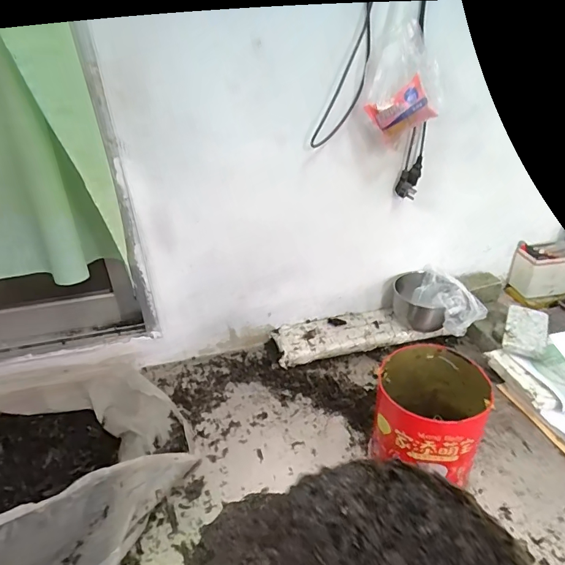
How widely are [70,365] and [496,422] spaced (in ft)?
2.876

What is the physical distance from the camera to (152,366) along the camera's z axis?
955mm

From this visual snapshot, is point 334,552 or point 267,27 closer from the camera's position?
point 334,552

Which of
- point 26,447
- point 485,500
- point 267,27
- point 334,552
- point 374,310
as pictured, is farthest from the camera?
point 374,310

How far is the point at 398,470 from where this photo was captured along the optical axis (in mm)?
253

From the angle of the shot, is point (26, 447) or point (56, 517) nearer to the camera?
point (56, 517)

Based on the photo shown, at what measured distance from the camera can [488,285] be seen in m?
1.032

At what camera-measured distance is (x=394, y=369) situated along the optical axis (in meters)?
0.741

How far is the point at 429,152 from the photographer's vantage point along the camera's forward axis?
0.879 metres

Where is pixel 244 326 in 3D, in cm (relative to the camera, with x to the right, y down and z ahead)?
(-9.1, 10.4, 98.5)

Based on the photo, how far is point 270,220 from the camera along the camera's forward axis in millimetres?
933

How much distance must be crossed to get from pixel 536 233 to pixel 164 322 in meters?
0.942

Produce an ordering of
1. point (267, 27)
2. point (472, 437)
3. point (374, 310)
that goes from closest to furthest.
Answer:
point (267, 27), point (472, 437), point (374, 310)

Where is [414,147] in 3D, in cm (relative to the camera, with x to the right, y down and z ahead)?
(27.1, -27.7, 85.2)

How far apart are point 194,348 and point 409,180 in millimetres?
610

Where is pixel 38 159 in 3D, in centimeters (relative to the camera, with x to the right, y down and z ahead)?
(-40.4, -20.5, 68.9)

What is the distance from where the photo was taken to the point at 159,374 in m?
0.932

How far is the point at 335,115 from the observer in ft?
2.494

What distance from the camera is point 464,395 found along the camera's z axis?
687 mm

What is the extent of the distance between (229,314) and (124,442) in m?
0.340

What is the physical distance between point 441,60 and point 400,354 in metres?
0.542

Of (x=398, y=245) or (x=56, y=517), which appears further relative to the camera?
(x=398, y=245)

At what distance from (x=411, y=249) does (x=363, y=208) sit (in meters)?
0.176
